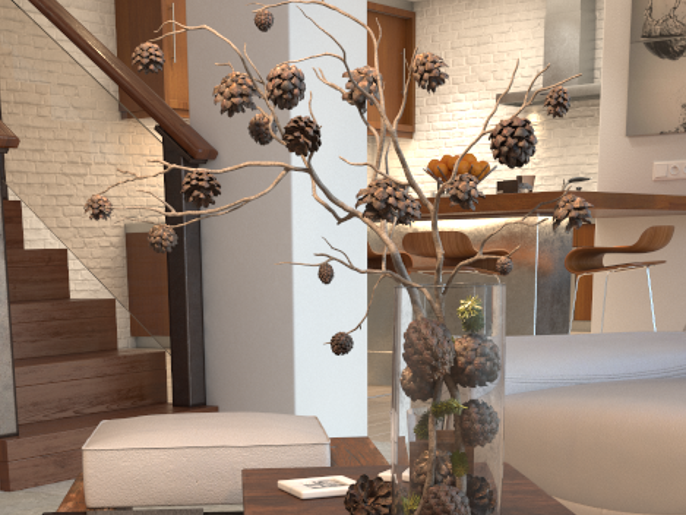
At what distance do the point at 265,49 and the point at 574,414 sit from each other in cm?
244

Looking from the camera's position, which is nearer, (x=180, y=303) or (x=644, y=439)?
(x=644, y=439)

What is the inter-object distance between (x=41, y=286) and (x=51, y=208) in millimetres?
301

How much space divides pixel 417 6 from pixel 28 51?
758 cm

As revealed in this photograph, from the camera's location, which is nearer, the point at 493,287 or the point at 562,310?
the point at 493,287

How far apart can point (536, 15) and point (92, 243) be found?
7420 mm

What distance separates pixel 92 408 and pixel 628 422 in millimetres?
2615

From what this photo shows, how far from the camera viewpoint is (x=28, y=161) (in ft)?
16.7

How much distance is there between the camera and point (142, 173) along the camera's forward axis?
473cm

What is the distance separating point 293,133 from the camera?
1383 millimetres

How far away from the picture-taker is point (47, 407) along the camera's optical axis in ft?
14.0

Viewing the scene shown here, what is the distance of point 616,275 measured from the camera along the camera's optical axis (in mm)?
8242

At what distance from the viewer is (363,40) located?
188 inches

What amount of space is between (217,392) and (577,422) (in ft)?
8.14

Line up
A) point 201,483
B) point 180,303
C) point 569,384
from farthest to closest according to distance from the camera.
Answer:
point 180,303
point 569,384
point 201,483

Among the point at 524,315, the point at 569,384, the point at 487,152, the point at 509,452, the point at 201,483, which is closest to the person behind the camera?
the point at 201,483

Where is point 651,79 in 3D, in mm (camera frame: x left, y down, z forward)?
(-1796, -989, 8112)

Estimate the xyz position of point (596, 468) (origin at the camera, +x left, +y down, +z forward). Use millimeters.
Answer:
(-449, 369, 2271)

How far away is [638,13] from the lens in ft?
26.8

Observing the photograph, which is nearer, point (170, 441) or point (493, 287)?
point (493, 287)

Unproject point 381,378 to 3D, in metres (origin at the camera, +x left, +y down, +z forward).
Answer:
(-0.20, 0.62, 6.73)

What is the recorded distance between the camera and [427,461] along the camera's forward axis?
1.33 m

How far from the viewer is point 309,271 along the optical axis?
177 inches
